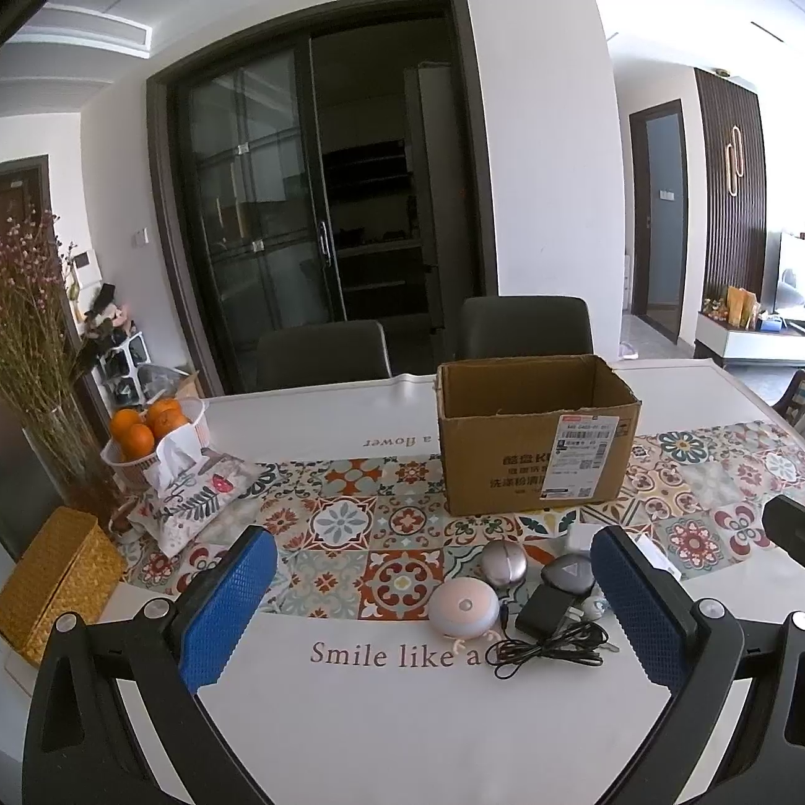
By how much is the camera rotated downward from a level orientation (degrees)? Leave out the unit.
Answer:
29
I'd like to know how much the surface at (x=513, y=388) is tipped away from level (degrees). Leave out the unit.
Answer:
90
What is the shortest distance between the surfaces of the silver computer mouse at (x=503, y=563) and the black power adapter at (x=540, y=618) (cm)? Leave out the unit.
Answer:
2.7
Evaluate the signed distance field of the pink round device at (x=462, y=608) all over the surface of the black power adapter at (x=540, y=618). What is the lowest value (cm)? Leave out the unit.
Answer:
2.1
